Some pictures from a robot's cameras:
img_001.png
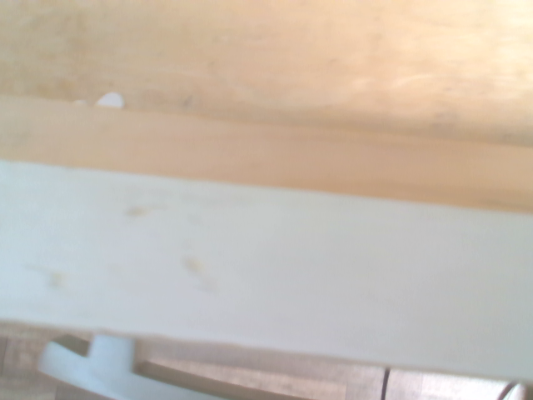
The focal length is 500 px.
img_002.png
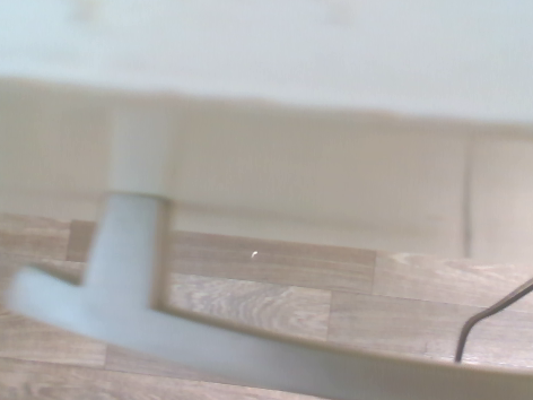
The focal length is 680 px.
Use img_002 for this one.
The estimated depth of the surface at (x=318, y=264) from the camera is 87.4 centimetres.
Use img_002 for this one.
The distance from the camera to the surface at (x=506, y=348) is 84.7 centimetres.
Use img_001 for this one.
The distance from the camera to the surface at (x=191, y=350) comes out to 87.6 centimetres.
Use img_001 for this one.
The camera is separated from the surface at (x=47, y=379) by 88.3 centimetres.
